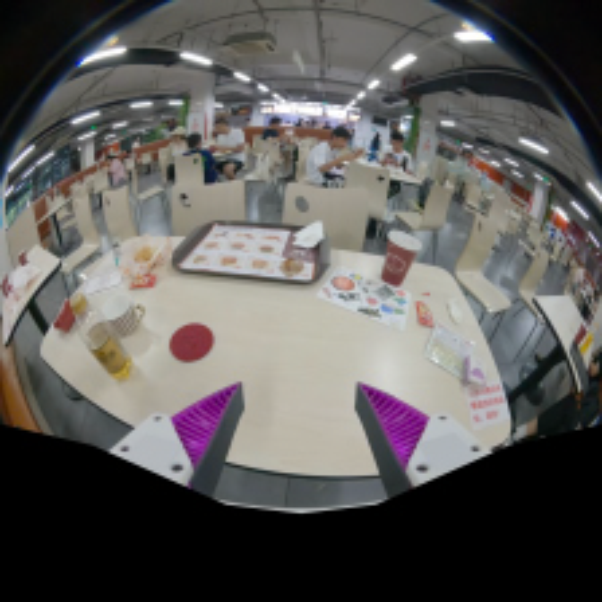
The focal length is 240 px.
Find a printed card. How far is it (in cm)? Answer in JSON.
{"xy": [361, 296], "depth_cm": 53.9}
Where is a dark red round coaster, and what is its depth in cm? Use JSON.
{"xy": [192, 342], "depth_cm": 39.8}
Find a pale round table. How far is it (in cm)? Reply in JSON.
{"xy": [283, 350], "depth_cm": 41.2}
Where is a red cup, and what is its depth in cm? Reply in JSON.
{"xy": [399, 259], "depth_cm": 52.8}
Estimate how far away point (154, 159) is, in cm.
469.2
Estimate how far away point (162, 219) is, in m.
2.817
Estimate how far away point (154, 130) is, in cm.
475.6
